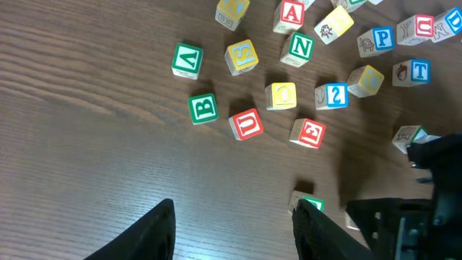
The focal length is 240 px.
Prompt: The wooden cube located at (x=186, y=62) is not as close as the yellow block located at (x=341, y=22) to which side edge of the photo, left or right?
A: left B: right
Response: B

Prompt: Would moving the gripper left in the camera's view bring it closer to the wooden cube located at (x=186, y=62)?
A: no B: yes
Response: B

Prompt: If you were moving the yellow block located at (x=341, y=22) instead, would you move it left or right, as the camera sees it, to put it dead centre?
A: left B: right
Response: A

